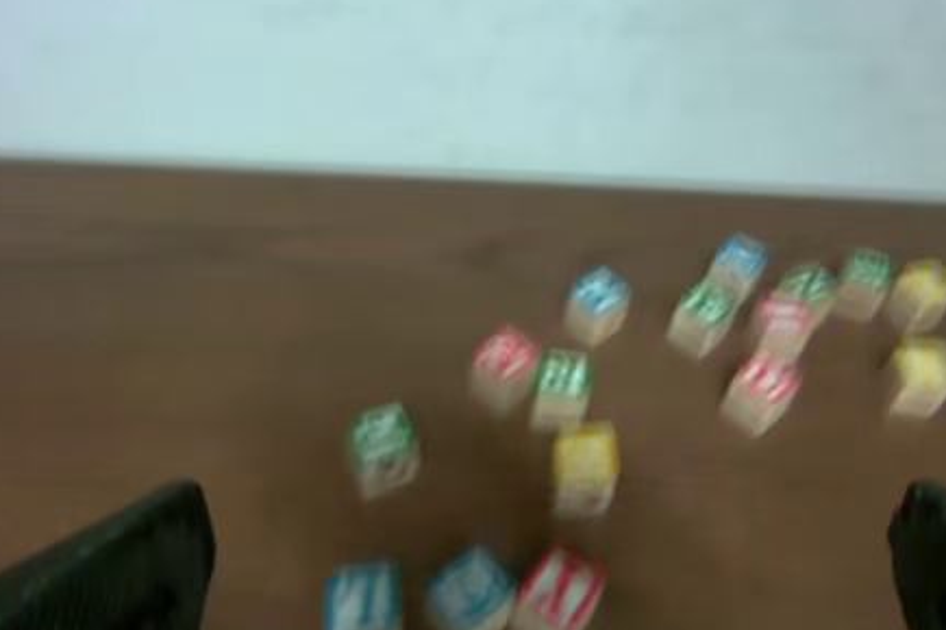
Q: fingertips—the block near (564, 589) distance?
A: 262 millimeters
